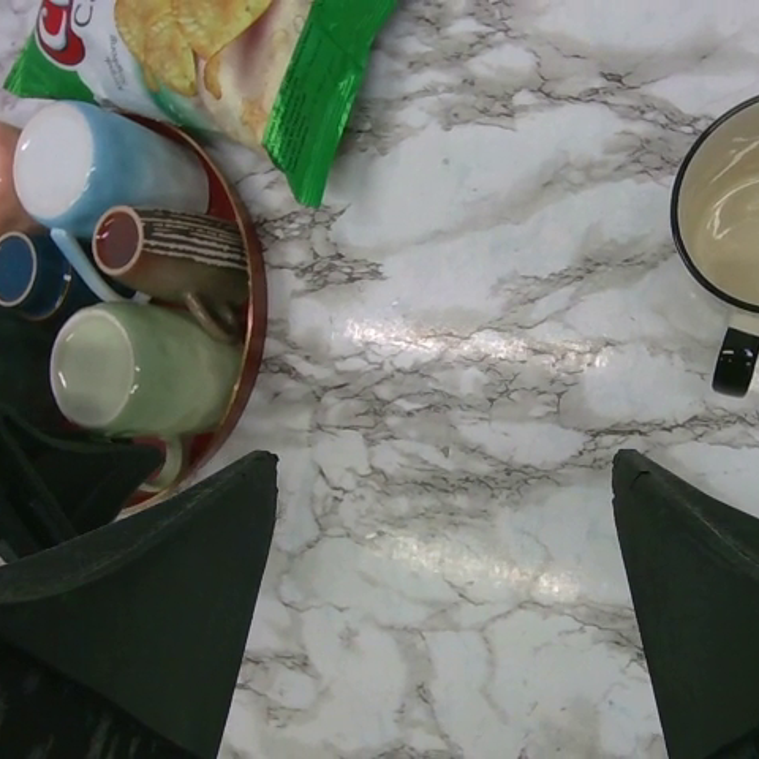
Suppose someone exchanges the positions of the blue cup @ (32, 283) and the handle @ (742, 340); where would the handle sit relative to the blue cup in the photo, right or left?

left

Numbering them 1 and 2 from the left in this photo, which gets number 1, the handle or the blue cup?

the blue cup

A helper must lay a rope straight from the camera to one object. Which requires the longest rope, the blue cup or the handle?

the blue cup

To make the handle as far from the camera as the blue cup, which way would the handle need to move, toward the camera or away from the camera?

away from the camera

